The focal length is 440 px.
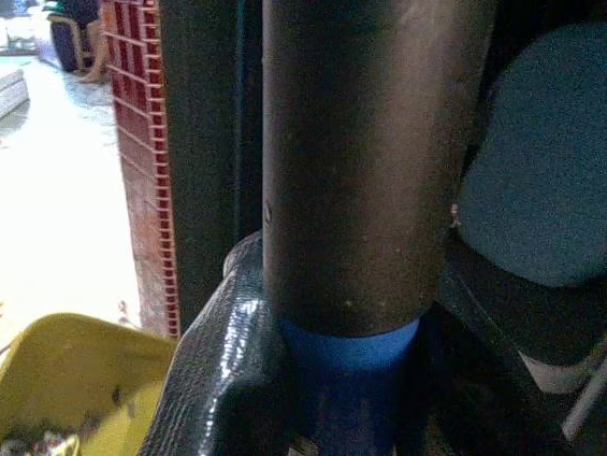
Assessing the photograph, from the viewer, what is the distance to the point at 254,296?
0.062 meters

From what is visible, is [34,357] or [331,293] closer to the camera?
[331,293]

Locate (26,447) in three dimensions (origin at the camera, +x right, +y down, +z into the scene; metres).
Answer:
(-0.374, 0.296, 0.582)

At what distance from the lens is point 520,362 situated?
6.6 centimetres

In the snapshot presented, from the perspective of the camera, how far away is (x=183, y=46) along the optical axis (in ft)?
1.854

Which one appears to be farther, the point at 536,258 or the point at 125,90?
the point at 536,258

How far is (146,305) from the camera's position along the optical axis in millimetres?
901

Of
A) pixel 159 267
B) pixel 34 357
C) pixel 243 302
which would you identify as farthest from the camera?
pixel 159 267

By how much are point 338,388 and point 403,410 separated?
0.050 ft

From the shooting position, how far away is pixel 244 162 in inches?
27.91

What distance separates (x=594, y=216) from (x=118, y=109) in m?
0.797

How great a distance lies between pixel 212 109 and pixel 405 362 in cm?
61.5

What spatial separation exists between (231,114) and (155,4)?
0.585 feet

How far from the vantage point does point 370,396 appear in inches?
2.52

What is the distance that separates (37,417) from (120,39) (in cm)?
55.1

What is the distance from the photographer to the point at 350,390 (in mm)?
62

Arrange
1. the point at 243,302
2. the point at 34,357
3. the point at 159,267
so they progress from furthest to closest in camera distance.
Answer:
the point at 159,267
the point at 34,357
the point at 243,302

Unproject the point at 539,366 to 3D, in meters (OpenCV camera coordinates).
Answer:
(0.323, 0.189, 0.611)

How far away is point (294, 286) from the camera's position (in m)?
0.061

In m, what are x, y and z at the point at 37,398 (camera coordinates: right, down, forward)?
(-0.384, 0.245, 0.618)

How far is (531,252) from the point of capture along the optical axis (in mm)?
783
